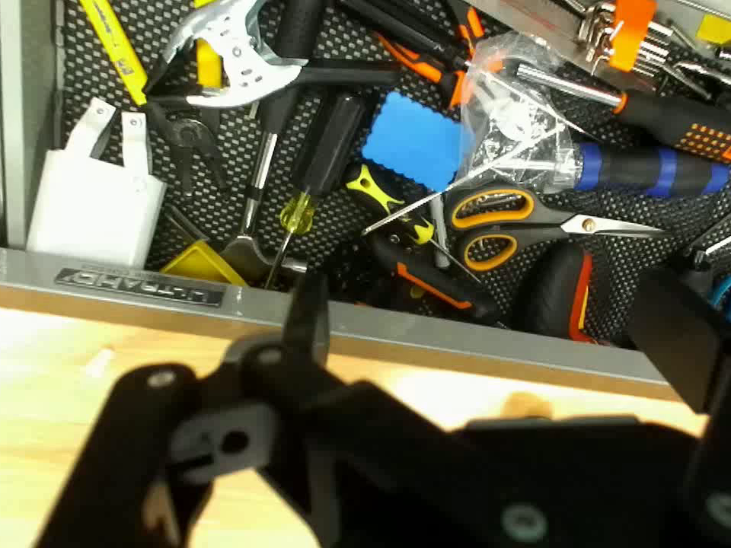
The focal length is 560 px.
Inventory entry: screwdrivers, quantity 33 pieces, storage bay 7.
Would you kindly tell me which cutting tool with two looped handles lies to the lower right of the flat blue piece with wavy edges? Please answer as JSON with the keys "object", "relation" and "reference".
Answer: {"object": "scissors", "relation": "to the lower right of", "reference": "flat blue piece with wavy edges"}
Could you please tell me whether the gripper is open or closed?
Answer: The gripper appears to be open, with its two dark fingers spread well apart.
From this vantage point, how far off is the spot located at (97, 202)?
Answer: Roughly 37.1 centimeters.
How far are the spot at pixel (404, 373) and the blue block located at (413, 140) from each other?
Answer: Roughly 16.5 centimeters.
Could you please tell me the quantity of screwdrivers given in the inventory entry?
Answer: 33 pieces
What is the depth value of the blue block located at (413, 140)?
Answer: Roughly 40.1 centimeters.
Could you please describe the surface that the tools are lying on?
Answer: The tools are lying on a dark, textured liner inside a grey metal drawer.
